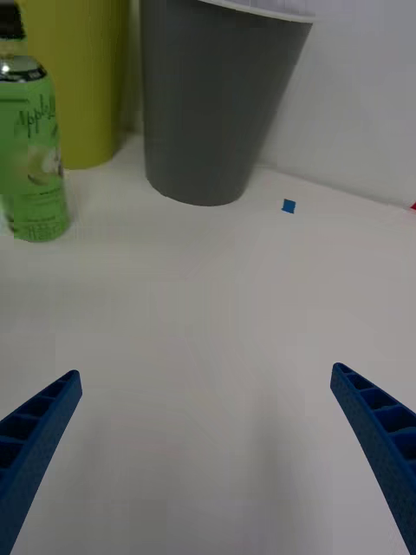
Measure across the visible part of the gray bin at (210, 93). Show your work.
Real size ≈ 22.0 cm
Edge pixels: (188, 203), (227, 8)
Apparent size = √((227 − 188)² + (203 − 8)²) = 199 px
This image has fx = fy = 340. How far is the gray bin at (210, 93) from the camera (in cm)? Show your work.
Depth = focal length × real size / apparent size = 340 × 22.0 / 199 = 37.6 cm
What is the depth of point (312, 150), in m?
0.563
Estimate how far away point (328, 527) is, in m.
0.231
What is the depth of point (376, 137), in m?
0.529
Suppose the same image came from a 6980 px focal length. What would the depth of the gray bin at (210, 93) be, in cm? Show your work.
Depth = focal length × real size / apparent size = 6980 × 22.0 / 199 = 771.7 cm
